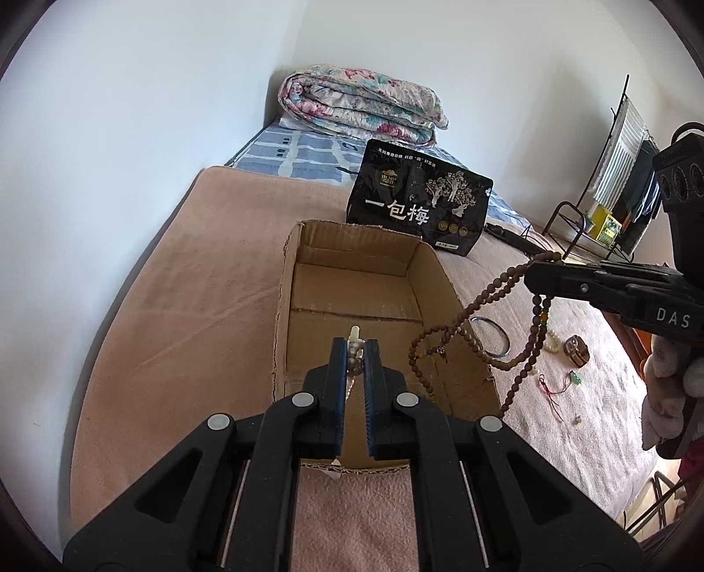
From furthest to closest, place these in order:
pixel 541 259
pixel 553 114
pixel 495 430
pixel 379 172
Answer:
pixel 553 114, pixel 379 172, pixel 541 259, pixel 495 430

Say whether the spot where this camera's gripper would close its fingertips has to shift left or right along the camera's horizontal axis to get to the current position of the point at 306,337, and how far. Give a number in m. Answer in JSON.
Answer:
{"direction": "left", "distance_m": 0.045}

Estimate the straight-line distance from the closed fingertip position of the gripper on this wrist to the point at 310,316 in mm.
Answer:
157

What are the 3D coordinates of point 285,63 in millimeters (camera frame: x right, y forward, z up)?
(-324, 971, 1025)

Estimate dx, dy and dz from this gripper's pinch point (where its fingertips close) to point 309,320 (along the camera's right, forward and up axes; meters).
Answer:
(-0.045, 0.146, -0.009)

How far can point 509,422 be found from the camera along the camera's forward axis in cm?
23.3

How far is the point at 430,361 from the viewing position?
0.894 feet

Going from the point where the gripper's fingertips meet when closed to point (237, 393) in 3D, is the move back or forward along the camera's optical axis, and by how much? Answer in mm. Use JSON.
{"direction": "forward", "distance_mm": 71}

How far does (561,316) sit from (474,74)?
1597 mm

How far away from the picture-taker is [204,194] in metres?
0.405

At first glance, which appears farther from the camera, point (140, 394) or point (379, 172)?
point (379, 172)

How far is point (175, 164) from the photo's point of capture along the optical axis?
0.337 m

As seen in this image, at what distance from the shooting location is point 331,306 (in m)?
0.298

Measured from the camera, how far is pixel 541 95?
125.2cm

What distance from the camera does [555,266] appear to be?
0.410 ft

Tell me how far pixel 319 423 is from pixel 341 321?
212 mm

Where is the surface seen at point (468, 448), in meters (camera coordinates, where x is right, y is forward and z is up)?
(0.033, 0.062, -0.049)

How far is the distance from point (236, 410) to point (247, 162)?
60.4 cm

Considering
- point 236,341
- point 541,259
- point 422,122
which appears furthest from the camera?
point 422,122

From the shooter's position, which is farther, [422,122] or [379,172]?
[422,122]

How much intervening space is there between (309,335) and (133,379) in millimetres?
182

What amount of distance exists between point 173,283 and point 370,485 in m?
0.287

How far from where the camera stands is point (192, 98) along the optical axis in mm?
311

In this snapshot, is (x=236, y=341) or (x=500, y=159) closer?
(x=236, y=341)

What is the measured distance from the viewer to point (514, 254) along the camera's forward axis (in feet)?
1.827

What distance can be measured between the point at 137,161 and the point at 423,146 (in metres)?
1.163

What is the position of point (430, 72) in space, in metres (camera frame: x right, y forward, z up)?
(0.454, 1.216, 1.210)
